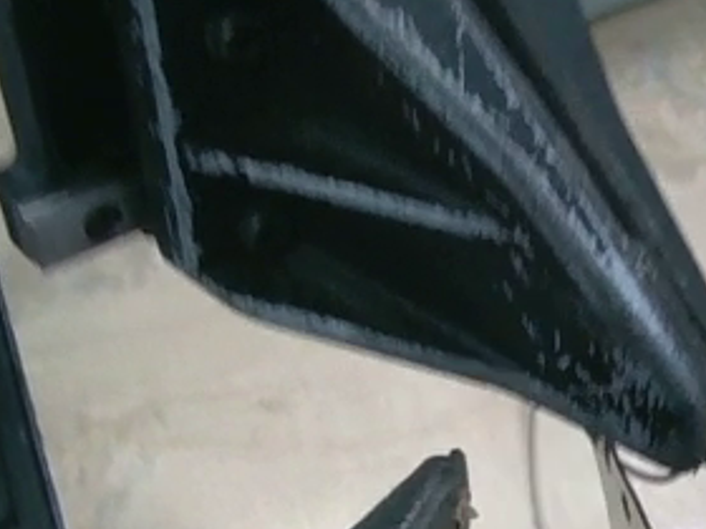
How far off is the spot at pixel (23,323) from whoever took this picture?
Around 547 millimetres.
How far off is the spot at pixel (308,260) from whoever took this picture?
Around 164 millimetres.
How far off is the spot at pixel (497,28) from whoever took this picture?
Around 137 millimetres.
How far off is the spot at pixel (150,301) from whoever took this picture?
Around 547 millimetres.
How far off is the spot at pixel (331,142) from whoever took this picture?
Around 154 millimetres.
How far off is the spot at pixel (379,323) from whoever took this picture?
Around 157 millimetres.
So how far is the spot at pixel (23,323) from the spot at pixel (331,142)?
Around 420 millimetres.
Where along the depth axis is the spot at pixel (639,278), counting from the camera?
Around 127 millimetres.
